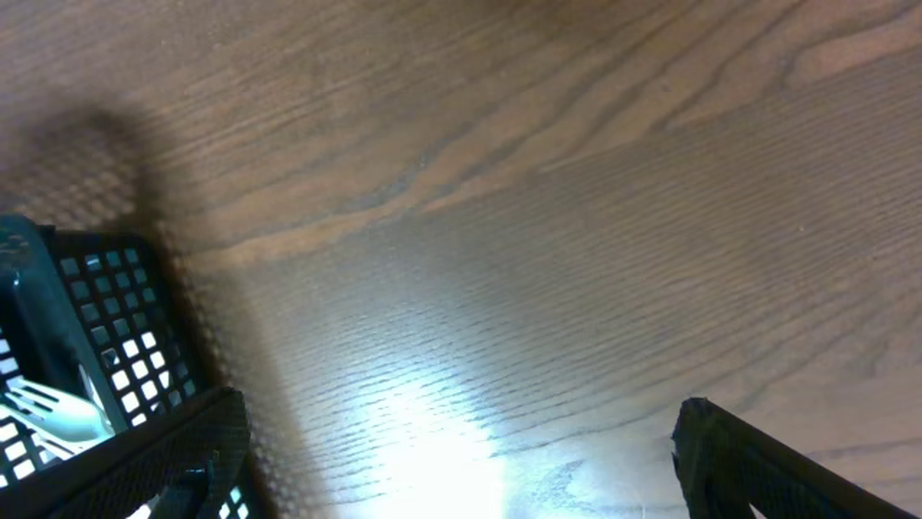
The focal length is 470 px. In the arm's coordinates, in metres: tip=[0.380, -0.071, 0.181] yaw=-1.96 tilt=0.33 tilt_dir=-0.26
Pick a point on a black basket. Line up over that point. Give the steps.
Black basket: pixel (91, 317)
Going straight down, the gripper lands at: (472, 281)
Gap right in the picture ≈ -0.185 m
Gap up in the picture ≈ -0.010 m
Picture right, in the arm's axes = (cos(yaw), sin(yaw)) = (cos(-1.96), sin(-1.96)) = (-0.379, -0.925)
Picture up, in the arm's axes = (-sin(yaw), cos(yaw)) = (0.925, -0.379)
Move = gap right × picture right + gap up × picture up = -0.185 × (-0.379, -0.925) + (-0.010) × (0.925, -0.379) = (0.061, 0.175) m
New position = tip + move = (0.380, -0.071) + (0.061, 0.175) = (0.441, 0.104) m
Length of the move = √(0.061² + 0.175²) = 0.185 m
Lined up already (within 0.02 m)? 0.185 ≥ 0.02, so no
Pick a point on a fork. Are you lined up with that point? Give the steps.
Fork: pixel (68, 420)
Going straight down, the gripper lands at: (472, 281)
Gap right in the picture ≈ -0.248 m
Gap up in the picture ≈ -0.086 m
Picture right, in the arm's axes = (cos(yaw), sin(yaw)) = (cos(-1.96), sin(-1.96)) = (-0.379, -0.925)
Picture up, in the arm's axes = (-sin(yaw), cos(yaw)) = (0.925, -0.379)
Move = gap right × picture right + gap up × picture up = -0.248 × (-0.379, -0.925) + (-0.086) × (0.925, -0.379) = (0.014, 0.262) m
New position = tip + move = (0.380, -0.071) + (0.014, 0.262) = (0.394, 0.191) m
Length of the move = √(0.014² + 0.262²) = 0.262 m
Lined up (within 0.02 m)? 0.262 ≥ 0.02, so no
